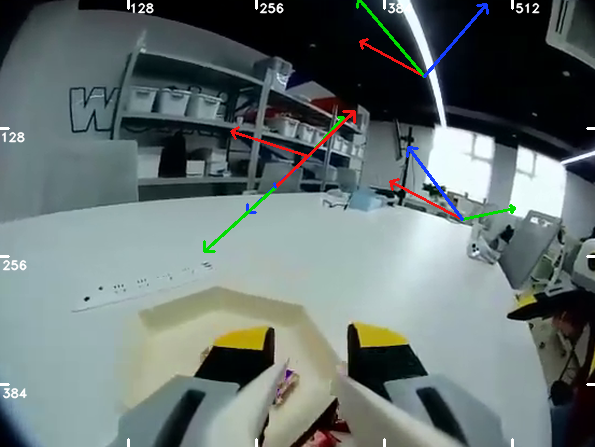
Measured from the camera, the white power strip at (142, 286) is 0.3 m away.
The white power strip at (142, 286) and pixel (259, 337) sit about 0.3 m from each other.
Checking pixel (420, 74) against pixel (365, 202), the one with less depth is pixel (365, 202).
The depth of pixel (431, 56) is 1.7 m.
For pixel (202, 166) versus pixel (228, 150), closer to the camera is pixel (202, 166).
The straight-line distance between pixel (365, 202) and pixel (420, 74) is 2.9 m.
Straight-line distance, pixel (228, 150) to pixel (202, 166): 0.5 m.
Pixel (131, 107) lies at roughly 1.2 m from the camera.
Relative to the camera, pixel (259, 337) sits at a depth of 0.1 m.
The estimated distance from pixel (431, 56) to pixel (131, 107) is 3.0 m.
